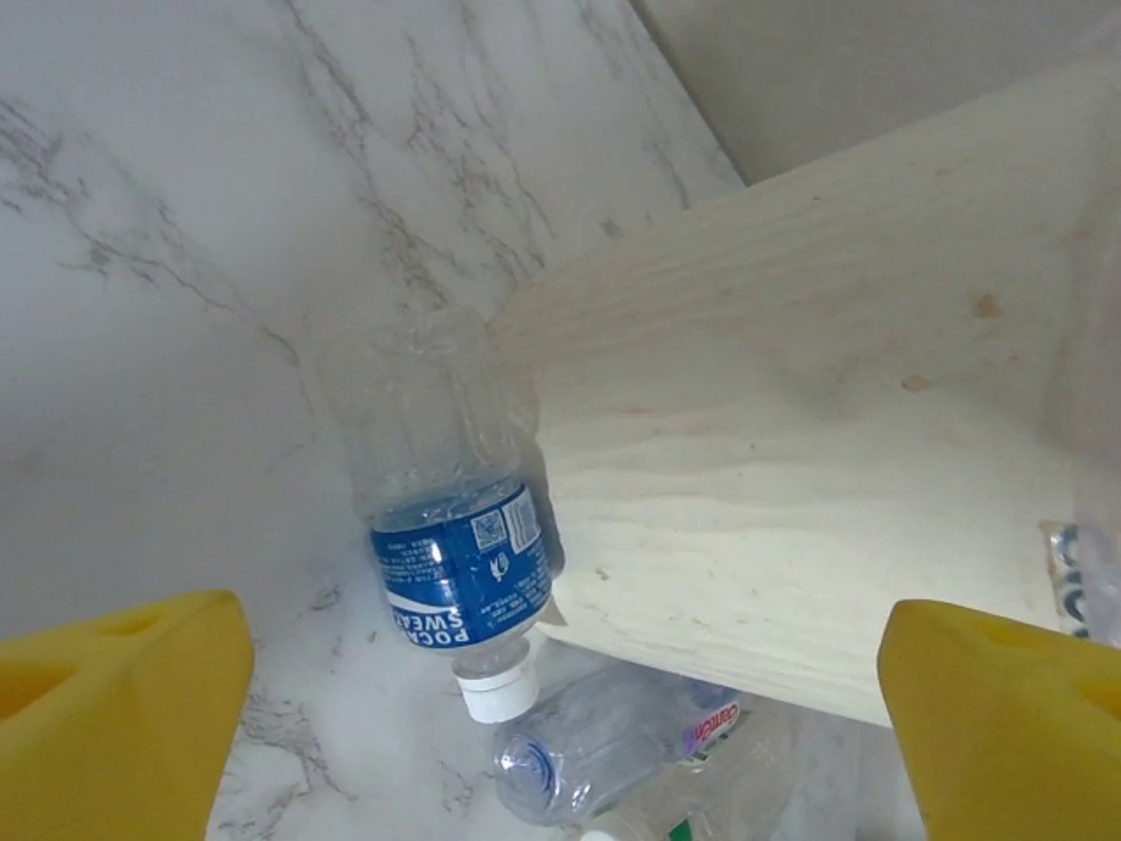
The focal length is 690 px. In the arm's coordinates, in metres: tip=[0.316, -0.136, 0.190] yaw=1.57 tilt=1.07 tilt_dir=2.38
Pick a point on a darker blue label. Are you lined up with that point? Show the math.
Darker blue label: at (465, 579)
Going straight down, the gripper lands at: (110, 571)
Offset right in the picture ≈ 0.094 m
Offset up in the picture ≈ -0.003 m
Picture right, in the arm's axes = (cos(yaw), sin(yaw)) = (cos(1.57), sin(1.57)) = (0.001, 1.000)
Picture up, in the arm's axes = (-sin(yaw), cos(yaw)) = (-1.000, 0.001)
Move = offset right · picture right + offset up · picture up = 0.094 · (0.001, 1.000) + (-0.003) · (-1.000, 0.001) = (0.003, 0.094) m
Goal = tip + move = (0.316, -0.136) + (0.003, 0.094) = (0.319, -0.042) m
Distance to move = √(0.003² + 0.094²) = 0.094 m
Lined up (within 0.02 m)? 0.094 ≥ 0.02, so no
